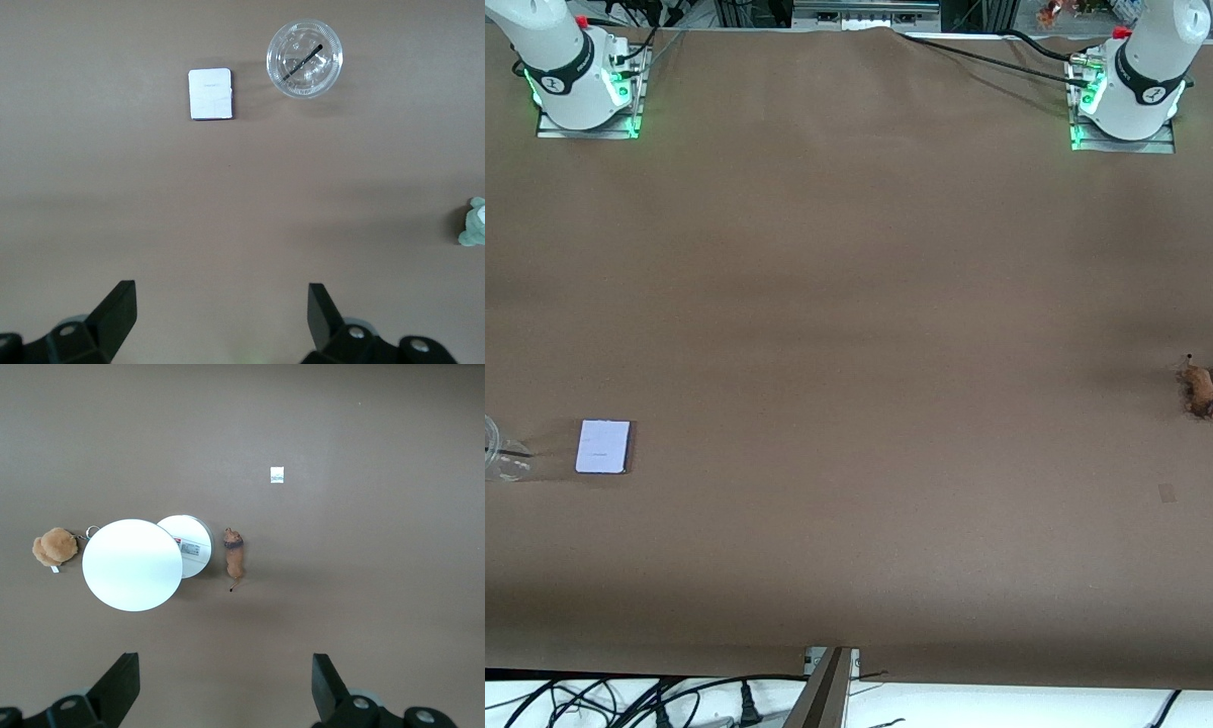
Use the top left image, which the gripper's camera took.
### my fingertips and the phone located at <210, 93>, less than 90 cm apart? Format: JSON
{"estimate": true}

